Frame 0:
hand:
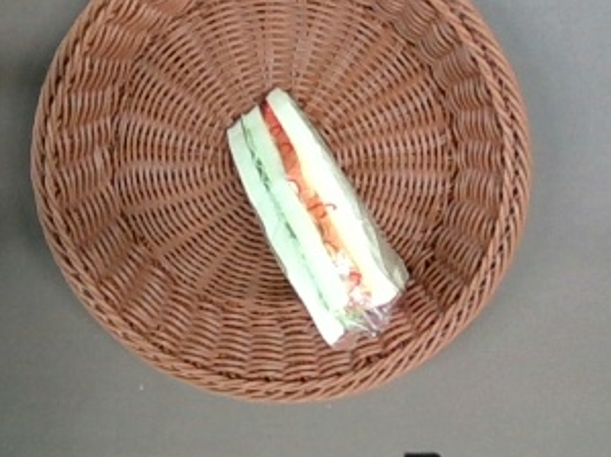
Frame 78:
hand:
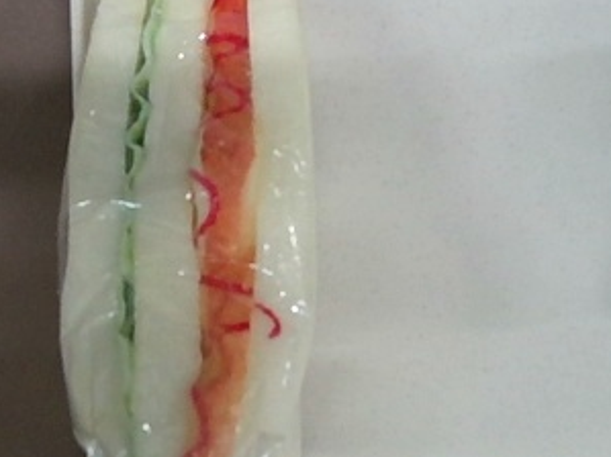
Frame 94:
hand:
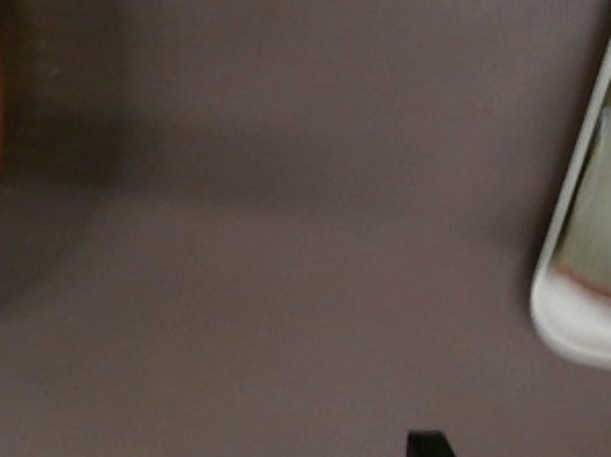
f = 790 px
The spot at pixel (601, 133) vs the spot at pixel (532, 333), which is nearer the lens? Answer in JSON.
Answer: {"result": "spot at pixel (601, 133)"}
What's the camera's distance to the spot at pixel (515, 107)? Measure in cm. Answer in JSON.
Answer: {"result_cm": 32.7}
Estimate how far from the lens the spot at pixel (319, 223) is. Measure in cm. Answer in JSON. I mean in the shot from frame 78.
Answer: {"result_cm": 22.8}
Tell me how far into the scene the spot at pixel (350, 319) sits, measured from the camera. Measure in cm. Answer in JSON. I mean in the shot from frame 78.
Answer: {"result_cm": 23.7}
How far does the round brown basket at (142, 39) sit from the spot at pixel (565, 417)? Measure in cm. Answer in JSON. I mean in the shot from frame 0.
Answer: {"result_cm": 38.9}
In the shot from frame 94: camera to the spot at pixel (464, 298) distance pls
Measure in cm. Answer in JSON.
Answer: {"result_cm": 37.2}
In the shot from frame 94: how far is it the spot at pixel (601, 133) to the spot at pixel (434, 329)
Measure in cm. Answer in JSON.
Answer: {"result_cm": 12.1}
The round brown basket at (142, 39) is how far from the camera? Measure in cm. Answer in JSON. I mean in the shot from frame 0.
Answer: {"result_cm": 47.5}
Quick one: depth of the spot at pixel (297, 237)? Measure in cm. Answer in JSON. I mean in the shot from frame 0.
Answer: {"result_cm": 43.4}
